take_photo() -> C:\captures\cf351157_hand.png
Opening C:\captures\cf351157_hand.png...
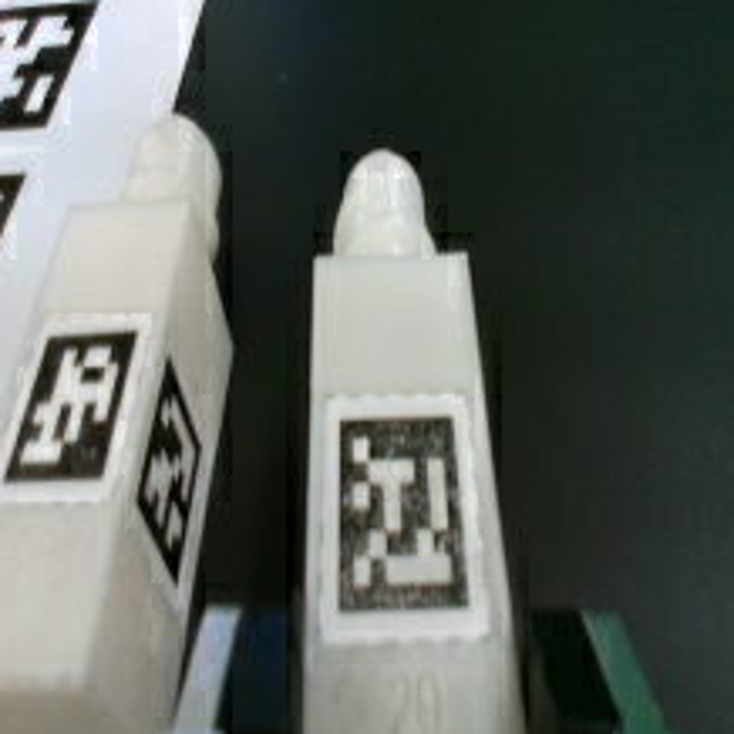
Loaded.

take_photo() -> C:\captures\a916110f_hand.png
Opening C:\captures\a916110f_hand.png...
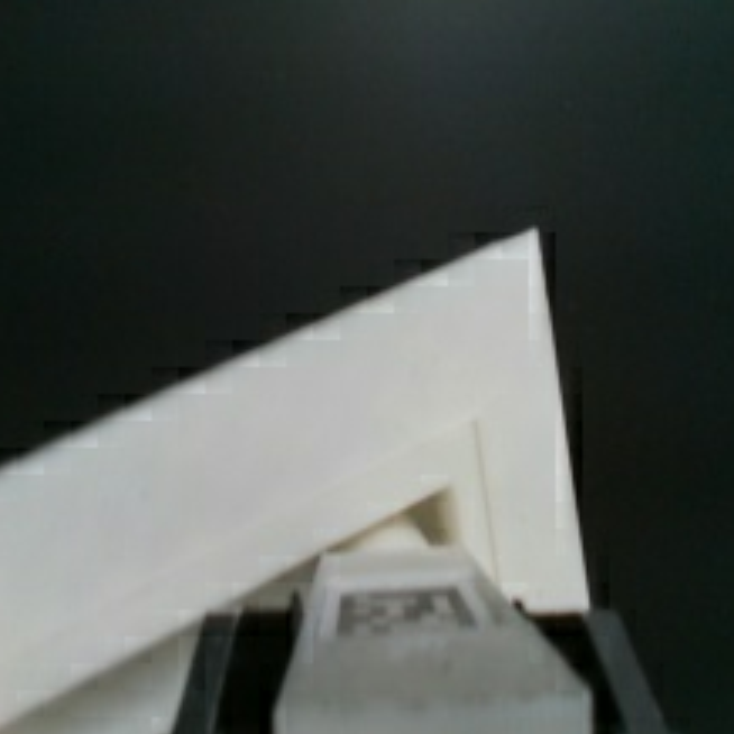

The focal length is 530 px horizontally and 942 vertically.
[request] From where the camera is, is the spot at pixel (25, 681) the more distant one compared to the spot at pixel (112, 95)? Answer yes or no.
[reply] no
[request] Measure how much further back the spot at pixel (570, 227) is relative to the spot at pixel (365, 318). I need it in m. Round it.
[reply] The distance from the camera to the spot at pixel (570, 227) exceeds that to the spot at pixel (365, 318) by 0.04 meters.
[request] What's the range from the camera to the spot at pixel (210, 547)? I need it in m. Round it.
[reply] Seen from the camera, the spot at pixel (210, 547) lies at a depth of 0.11 meters.
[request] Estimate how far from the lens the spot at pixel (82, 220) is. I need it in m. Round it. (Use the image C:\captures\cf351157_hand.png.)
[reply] The range from the camera to the spot at pixel (82, 220) is 0.12 meters.
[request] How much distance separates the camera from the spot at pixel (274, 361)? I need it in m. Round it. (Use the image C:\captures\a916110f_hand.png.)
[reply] The distance from the camera to the spot at pixel (274, 361) is 0.11 meters.
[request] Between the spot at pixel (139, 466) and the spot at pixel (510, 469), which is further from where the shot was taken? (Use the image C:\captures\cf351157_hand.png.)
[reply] Ranking the spot at pixel (510, 469) and the spot at pixel (139, 466) by depth, the farther comes out as the spot at pixel (510, 469).
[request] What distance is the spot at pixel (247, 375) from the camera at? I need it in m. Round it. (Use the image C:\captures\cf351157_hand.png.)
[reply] The image puts the spot at pixel (247, 375) at a depth of 0.14 meters.
